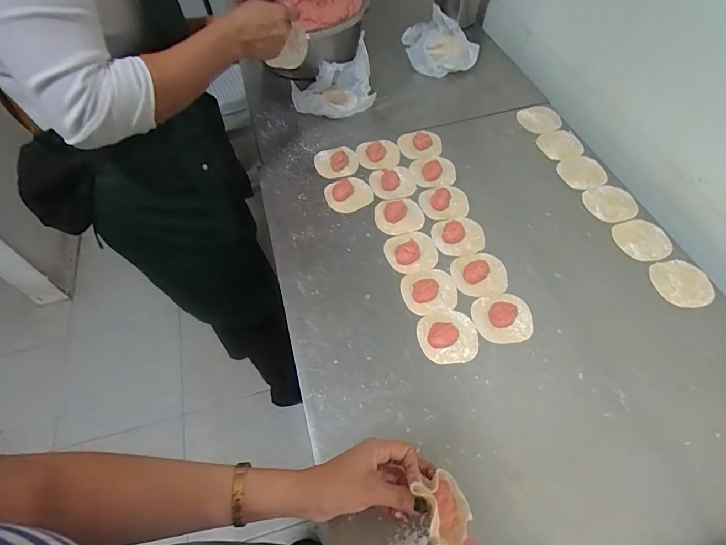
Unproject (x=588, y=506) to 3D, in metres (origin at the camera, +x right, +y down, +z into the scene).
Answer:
(0.252, 0.262, 0.465)

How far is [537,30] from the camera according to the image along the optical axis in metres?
0.871

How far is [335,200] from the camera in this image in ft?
2.321

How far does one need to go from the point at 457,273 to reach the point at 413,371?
6.55 inches

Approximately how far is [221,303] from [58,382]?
1023mm

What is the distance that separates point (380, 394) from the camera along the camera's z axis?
0.528m

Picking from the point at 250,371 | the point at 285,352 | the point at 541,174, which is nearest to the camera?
the point at 541,174

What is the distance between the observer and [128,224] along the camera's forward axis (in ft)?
2.210

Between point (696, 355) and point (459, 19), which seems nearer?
point (696, 355)

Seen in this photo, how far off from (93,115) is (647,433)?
2.391ft

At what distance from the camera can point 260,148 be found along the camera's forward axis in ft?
2.716

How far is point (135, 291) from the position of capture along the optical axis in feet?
5.096

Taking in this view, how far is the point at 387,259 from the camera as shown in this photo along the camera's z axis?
0.641 meters

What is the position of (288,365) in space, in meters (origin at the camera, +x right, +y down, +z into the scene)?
(-0.209, 0.261, 1.170)

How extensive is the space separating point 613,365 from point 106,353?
1.575 m

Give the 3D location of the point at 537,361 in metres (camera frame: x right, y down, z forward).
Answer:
(0.228, 0.116, 0.544)

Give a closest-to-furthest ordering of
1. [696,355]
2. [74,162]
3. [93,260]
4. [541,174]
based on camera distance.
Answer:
[696,355] < [74,162] < [541,174] < [93,260]

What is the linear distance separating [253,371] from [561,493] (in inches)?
41.81

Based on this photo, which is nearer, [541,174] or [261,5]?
[261,5]

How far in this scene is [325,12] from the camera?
2.716ft

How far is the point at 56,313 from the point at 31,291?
0.398 ft

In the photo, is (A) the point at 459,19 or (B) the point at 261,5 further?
(A) the point at 459,19

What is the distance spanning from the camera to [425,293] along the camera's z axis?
58.7 cm
